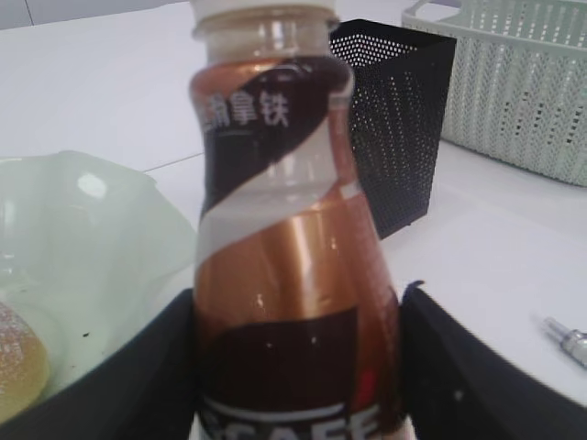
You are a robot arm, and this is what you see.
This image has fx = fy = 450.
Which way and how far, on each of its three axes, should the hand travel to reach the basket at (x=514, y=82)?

14.2 cm to the right / 4.0 cm up / 21.0 cm forward

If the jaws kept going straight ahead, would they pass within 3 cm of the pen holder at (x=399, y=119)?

no

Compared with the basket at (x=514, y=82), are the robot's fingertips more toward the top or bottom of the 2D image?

bottom

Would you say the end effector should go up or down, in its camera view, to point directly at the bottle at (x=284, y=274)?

up

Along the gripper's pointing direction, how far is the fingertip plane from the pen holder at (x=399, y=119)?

12.4 cm

